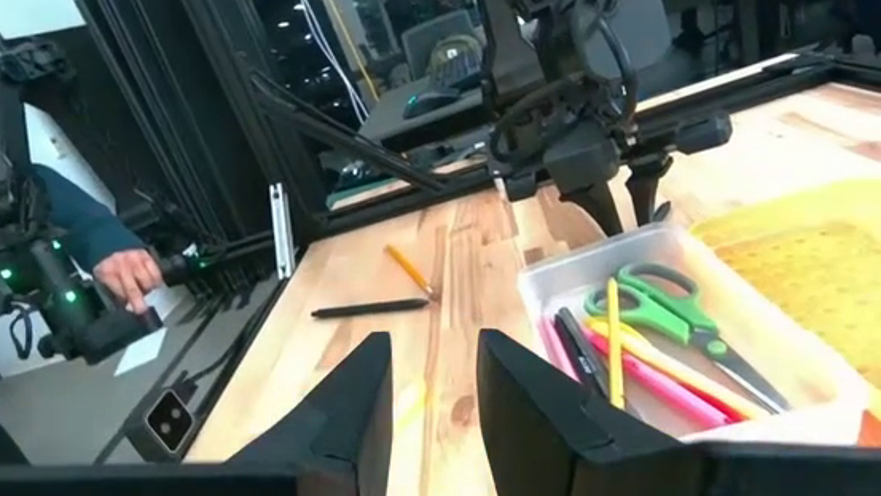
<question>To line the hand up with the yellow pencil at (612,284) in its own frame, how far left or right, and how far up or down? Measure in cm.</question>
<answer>16.7 cm to the right and 10.1 cm down</answer>
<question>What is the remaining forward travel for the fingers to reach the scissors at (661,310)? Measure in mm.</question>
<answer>233 mm</answer>
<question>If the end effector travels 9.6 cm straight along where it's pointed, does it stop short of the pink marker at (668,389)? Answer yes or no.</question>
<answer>yes</answer>
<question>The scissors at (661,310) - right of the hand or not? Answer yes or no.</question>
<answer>yes</answer>
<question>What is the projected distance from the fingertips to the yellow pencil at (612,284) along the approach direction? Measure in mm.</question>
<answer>274 mm</answer>
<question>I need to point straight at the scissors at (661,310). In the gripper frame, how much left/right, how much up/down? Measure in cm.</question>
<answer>18.5 cm to the right and 10.3 cm down</answer>
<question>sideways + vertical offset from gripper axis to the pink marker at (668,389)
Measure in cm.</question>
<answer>15.5 cm to the right and 12.0 cm down</answer>
